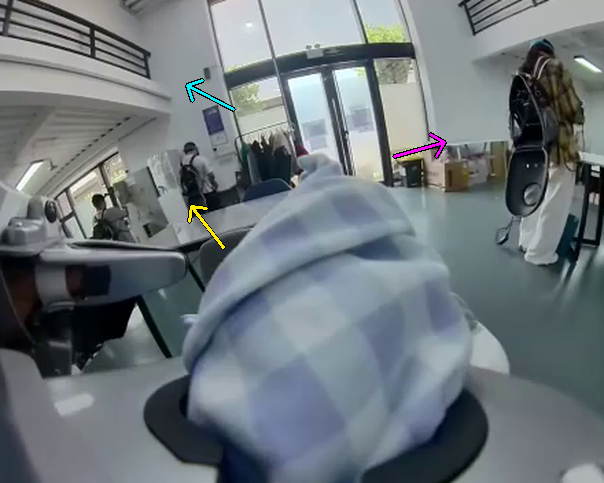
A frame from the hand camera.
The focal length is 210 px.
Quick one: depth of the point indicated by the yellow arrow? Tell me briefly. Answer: Roughly 8.8 ft.
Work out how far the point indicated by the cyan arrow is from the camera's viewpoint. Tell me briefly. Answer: 8.9 ft, roughly.
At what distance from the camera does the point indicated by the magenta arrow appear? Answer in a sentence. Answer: It's about 9.9 ft away.
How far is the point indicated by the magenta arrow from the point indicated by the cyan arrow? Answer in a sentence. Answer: I get 14.8 ft.
